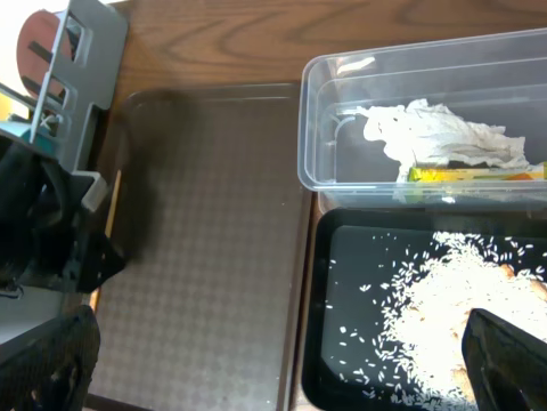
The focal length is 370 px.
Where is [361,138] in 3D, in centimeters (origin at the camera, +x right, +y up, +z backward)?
(10.0, 7.5, -41.6)

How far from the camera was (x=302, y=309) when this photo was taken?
0.388 meters

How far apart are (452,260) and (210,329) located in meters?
0.265

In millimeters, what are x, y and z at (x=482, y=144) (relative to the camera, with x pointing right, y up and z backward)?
(204, 60, -357)

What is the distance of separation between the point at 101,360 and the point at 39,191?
0.230 meters

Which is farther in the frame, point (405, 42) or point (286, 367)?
point (405, 42)

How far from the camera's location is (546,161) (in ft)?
1.180

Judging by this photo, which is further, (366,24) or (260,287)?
(366,24)

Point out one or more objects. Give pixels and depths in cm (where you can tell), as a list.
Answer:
- crumpled napkin (439,128): 37.4 cm
- green-yellow wrapper (479,175)
- black bin (370,298): 37.4 cm

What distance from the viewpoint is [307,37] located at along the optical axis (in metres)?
0.476

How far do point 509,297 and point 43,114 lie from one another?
0.548 m

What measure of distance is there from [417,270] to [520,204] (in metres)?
0.110

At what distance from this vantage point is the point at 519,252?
1.133ft

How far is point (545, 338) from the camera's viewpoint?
1.057 ft

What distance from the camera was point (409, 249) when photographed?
375mm

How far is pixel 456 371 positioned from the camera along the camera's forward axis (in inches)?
13.19

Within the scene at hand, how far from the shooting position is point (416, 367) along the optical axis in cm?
34.6
